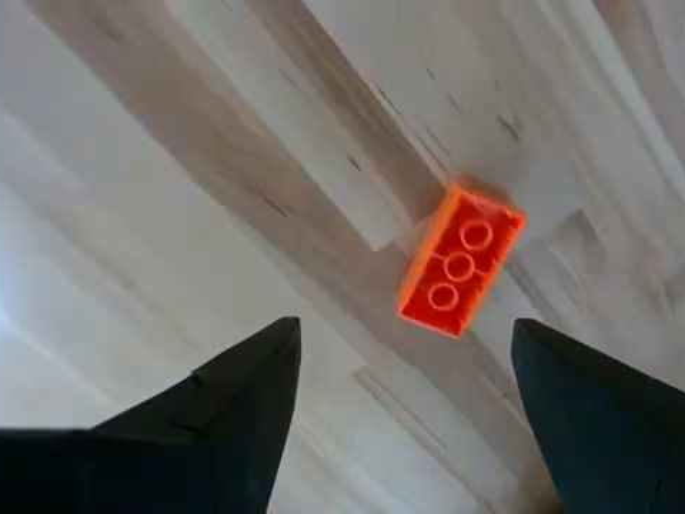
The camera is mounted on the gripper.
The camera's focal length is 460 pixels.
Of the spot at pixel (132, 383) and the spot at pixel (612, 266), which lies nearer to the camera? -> the spot at pixel (612, 266)
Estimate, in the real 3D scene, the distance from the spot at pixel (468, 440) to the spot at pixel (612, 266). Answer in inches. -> 5.2 in
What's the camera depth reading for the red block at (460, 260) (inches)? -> 8.1 in
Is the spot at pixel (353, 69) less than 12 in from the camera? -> yes
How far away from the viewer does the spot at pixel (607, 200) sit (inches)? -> 8.2 in
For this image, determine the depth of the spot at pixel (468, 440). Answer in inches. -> 10.7 in
